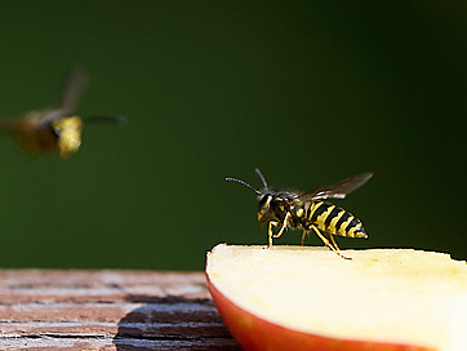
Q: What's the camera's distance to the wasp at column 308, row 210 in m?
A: 0.190 metres
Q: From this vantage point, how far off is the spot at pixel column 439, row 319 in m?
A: 0.135 metres
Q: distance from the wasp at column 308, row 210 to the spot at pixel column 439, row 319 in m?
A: 0.058 metres
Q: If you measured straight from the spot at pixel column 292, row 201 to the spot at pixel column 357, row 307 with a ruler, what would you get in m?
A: 0.055 metres
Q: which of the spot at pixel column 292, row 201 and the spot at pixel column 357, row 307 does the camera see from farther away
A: the spot at pixel column 292, row 201
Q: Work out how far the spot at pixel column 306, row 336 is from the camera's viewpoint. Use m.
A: 0.133 metres
